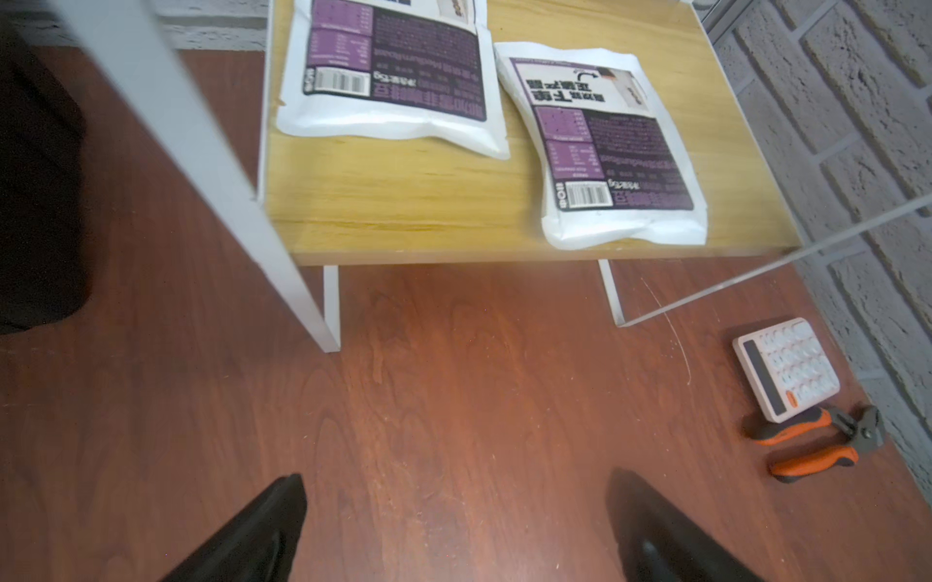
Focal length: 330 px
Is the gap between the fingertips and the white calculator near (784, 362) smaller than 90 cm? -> Yes.
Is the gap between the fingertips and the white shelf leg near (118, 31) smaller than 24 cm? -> Yes.
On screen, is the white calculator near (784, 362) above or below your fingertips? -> Above.
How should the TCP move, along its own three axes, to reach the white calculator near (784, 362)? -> Right: 36.2 cm / down: 13.4 cm / forward: 23.0 cm.
